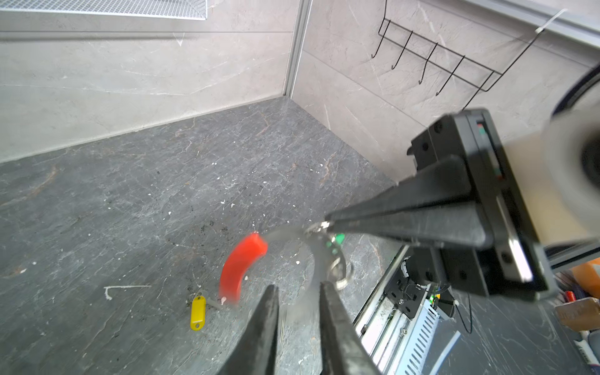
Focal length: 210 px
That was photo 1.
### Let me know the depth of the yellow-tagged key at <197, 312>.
14.2 inches

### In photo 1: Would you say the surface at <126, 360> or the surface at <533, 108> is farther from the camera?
The surface at <533, 108>

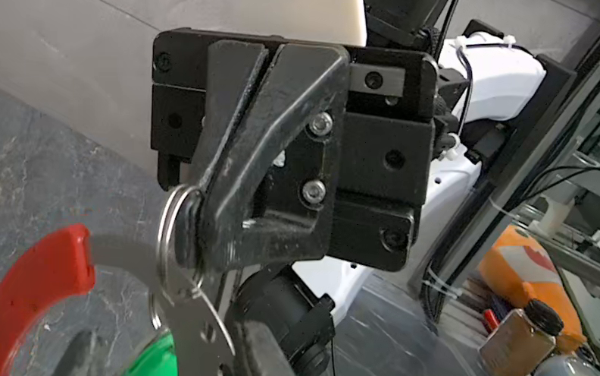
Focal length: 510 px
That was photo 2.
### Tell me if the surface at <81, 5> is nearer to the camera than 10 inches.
No

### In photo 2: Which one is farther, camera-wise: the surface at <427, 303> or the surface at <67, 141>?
The surface at <427, 303>

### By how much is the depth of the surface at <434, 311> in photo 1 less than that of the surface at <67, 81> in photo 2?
11.8 inches

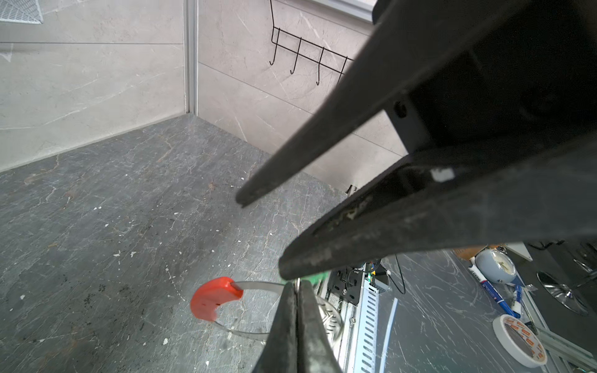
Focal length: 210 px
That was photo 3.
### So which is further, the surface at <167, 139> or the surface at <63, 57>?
The surface at <167, 139>

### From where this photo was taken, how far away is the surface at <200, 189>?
22.3 inches

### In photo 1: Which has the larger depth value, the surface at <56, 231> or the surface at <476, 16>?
The surface at <476, 16>

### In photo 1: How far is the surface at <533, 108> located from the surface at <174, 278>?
33.5 inches

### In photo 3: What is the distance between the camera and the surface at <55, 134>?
20.6 inches

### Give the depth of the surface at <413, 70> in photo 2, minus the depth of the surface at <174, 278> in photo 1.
-8.1 inches

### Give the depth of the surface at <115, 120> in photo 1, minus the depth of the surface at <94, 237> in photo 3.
6.7 inches

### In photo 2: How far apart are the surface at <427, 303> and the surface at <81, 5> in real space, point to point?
25.9 inches

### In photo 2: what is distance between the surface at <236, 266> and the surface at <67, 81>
29.4 inches

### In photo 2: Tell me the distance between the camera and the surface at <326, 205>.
6.9 inches

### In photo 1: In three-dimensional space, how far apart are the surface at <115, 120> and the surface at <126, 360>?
21.2 inches

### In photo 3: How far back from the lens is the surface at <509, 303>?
21.9 inches

